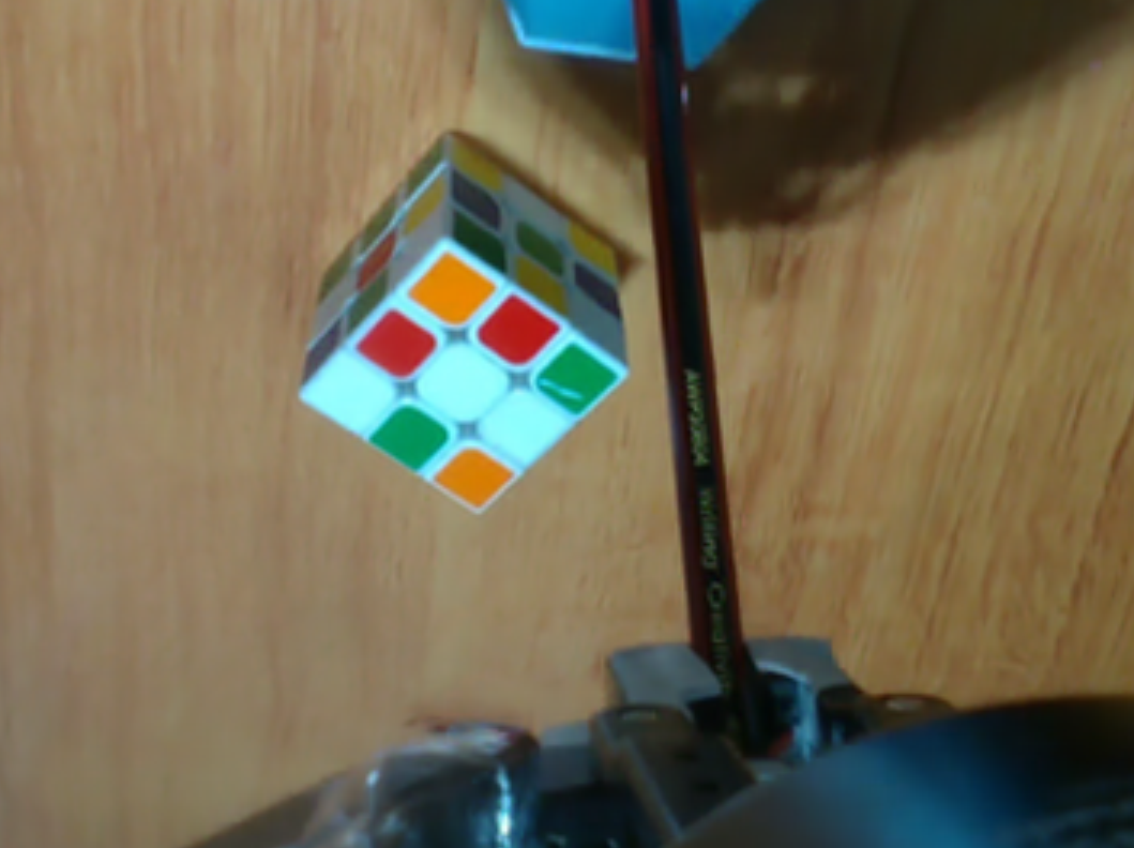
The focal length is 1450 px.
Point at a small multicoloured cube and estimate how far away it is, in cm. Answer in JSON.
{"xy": [464, 361], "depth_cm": 32.7}
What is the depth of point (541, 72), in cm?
34.7
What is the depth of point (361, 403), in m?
0.333
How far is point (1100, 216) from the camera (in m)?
0.367
